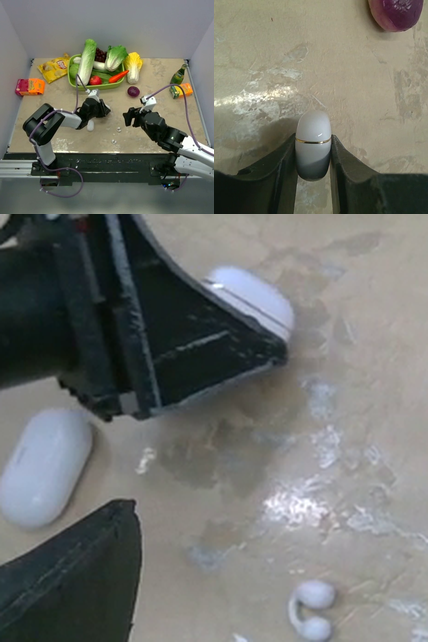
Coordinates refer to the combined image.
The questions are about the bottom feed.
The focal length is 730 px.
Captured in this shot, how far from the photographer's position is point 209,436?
1.270 feet

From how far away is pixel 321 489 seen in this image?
35.4 cm

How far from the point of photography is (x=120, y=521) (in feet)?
0.448

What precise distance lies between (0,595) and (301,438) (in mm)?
281

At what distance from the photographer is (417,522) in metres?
0.332

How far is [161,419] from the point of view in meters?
0.401

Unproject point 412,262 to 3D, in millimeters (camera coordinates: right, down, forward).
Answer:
(106, -89, 380)

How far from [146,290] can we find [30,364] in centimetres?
5.5

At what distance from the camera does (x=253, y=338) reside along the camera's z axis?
33.9 cm

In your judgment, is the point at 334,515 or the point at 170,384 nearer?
the point at 170,384

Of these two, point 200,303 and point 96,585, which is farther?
point 200,303

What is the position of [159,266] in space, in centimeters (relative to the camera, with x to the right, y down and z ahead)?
(-2.2, -6.7, 30.5)

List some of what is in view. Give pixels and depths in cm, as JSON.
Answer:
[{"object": "case", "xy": [257, 297], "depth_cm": 36.7}]

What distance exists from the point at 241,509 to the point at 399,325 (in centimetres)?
12.6

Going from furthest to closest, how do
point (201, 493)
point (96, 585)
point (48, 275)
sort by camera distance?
point (201, 493), point (48, 275), point (96, 585)

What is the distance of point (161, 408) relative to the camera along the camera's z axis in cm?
31.3

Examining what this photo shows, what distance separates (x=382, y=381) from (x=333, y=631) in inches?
4.97

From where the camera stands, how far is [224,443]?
38.2 centimetres
